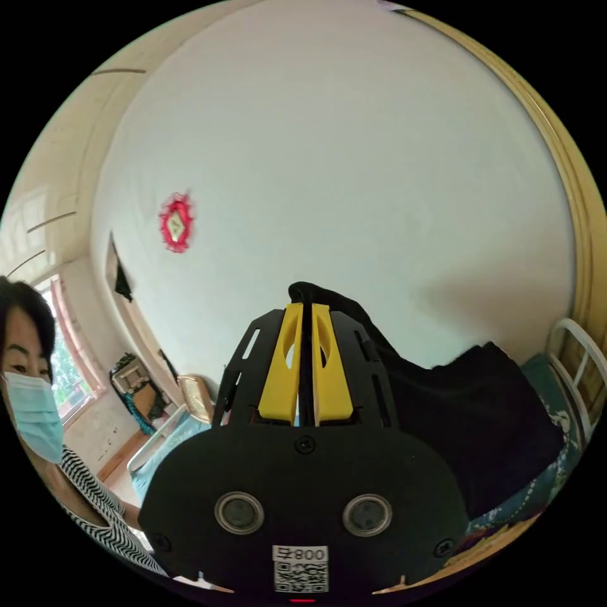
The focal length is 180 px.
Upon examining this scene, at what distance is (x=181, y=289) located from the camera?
2.314ft

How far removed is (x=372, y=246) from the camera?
0.375m

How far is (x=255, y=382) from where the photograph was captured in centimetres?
6.7

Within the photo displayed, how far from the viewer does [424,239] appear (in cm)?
32.3

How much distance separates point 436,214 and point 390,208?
0.351ft

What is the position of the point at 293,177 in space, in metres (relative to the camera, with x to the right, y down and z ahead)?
(-0.032, -0.329, 0.378)

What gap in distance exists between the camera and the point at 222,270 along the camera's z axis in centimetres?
57.0

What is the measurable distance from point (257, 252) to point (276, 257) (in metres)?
0.066

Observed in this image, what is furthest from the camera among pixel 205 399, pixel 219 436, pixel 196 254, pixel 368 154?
pixel 205 399

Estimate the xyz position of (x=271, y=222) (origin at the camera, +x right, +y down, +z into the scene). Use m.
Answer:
(-0.094, -0.234, 0.446)

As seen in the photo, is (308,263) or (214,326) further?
(214,326)

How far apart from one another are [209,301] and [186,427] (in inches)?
40.27

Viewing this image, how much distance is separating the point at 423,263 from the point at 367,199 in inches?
7.53

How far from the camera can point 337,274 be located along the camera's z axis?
430 millimetres

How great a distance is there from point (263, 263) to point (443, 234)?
472 mm

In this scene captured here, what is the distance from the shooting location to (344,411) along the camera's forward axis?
0.059m

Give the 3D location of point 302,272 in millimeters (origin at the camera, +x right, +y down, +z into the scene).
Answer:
(-10, -96, 464)

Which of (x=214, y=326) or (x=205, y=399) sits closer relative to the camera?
(x=214, y=326)

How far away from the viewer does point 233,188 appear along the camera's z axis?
0.445m

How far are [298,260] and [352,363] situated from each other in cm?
41.4

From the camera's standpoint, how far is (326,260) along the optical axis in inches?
16.89

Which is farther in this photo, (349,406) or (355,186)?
(355,186)

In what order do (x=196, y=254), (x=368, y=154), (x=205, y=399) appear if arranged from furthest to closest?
1. (x=205, y=399)
2. (x=196, y=254)
3. (x=368, y=154)
